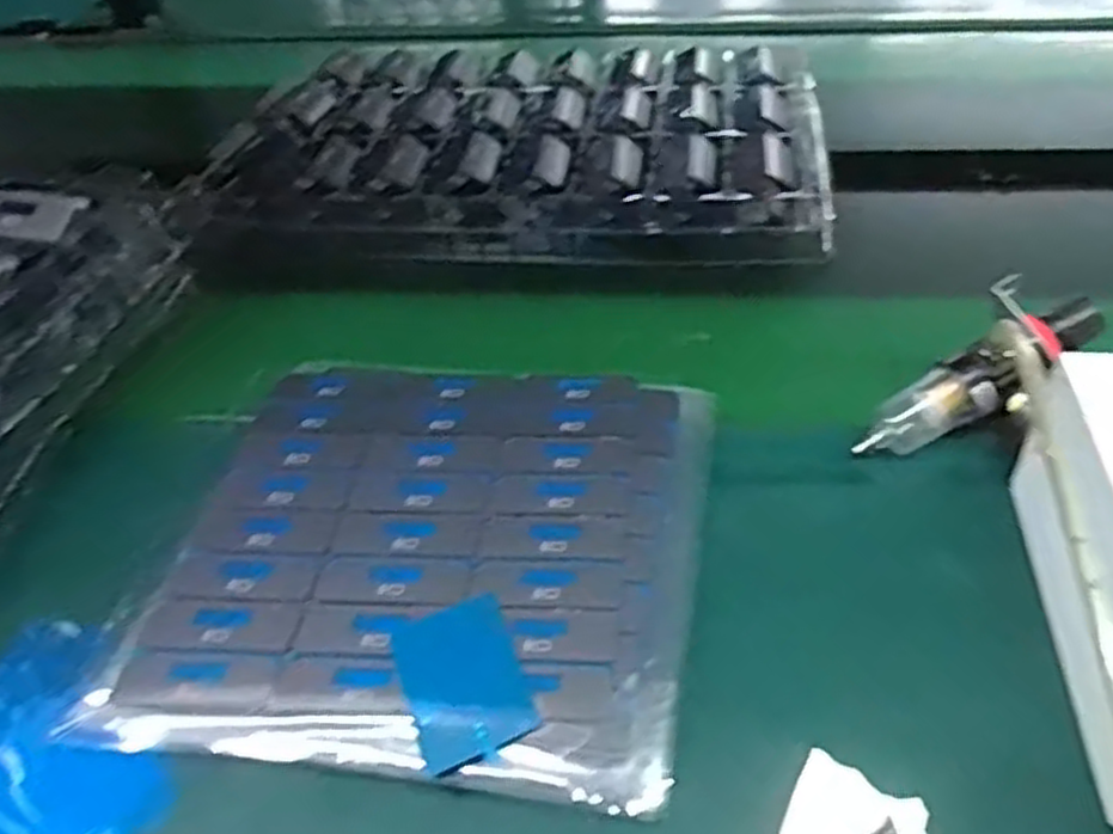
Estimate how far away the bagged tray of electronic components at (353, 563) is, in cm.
44.5
